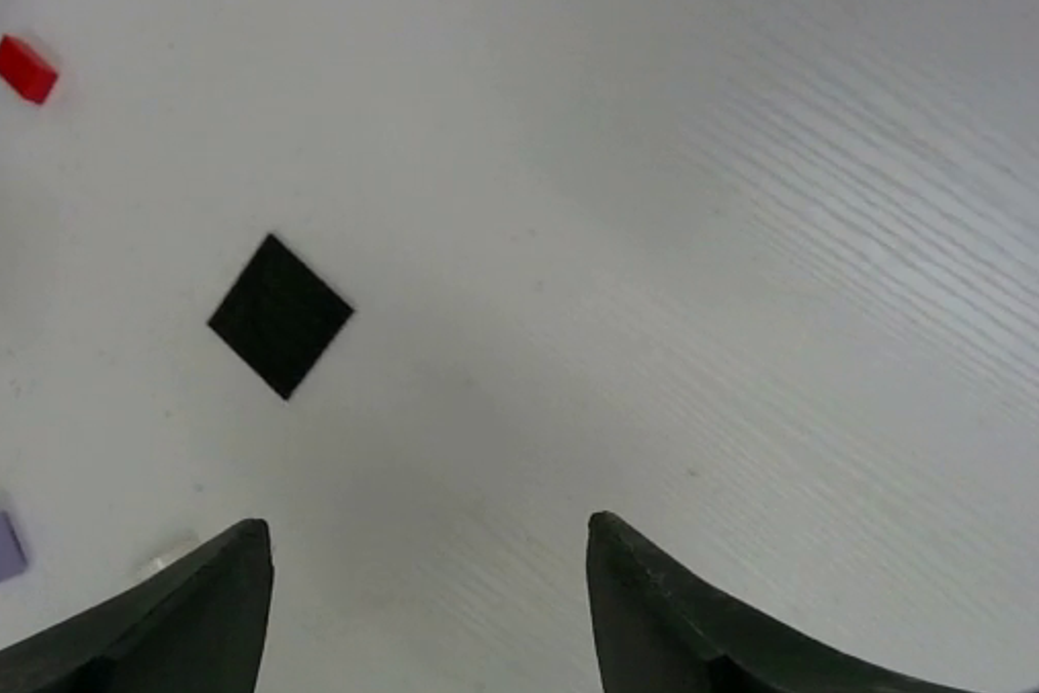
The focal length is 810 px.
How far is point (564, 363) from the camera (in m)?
0.291
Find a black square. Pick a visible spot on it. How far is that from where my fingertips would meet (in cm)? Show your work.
Where the fingertips would meet: at (428, 537), depth ≈ 14.9 cm
Black square: at (281, 314), depth ≈ 32.2 cm
Ahead = object depth - fingertip depth = 32.2 - 14.9 = 17.3 cm
Right of the fingertips ≈ -6.4 cm
Down from the fingertips ≈ -6.6 cm
Straight-line distance = sqrt(ahead^2 + right^2 + down^2) = sqrt(17.3^2 + (-6.4)^2 + (-6.6)^2) = 19.6 cm
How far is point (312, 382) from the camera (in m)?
0.323
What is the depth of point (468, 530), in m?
0.312
